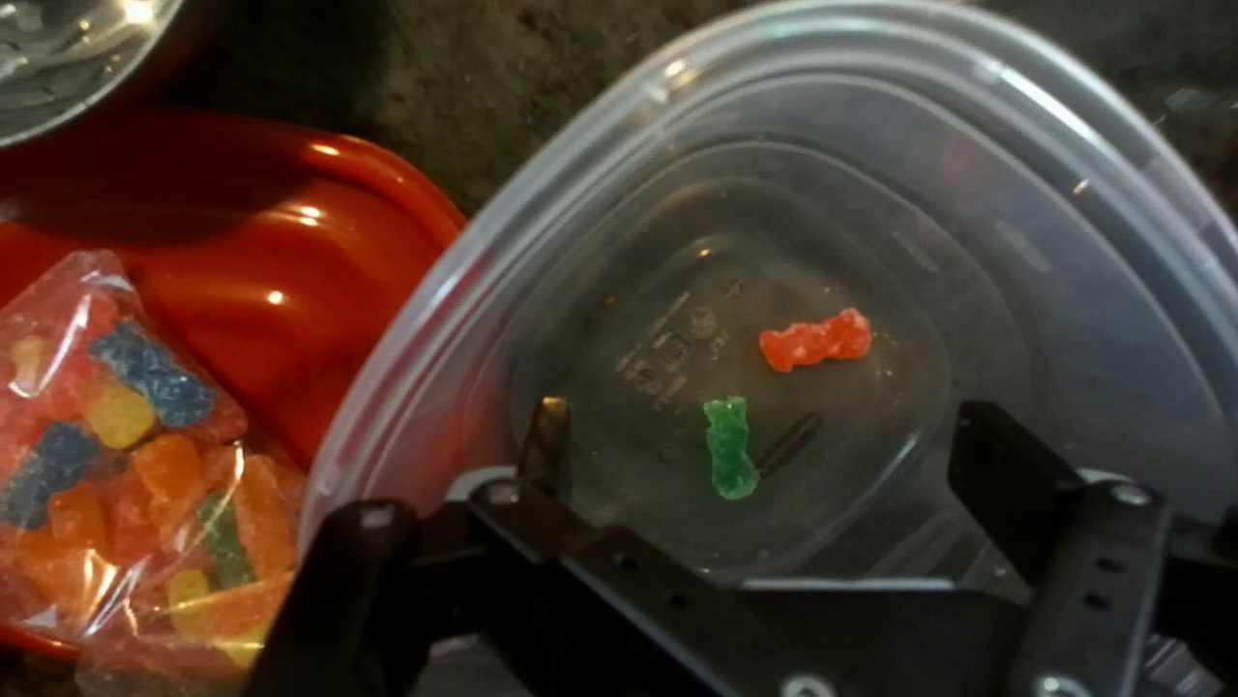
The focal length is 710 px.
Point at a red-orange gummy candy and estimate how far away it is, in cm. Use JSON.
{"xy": [814, 340], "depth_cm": 19.4}
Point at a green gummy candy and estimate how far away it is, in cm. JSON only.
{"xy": [730, 450], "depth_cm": 20.1}
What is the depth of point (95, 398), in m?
0.17
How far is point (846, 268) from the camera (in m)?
0.19
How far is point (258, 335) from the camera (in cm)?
18.5
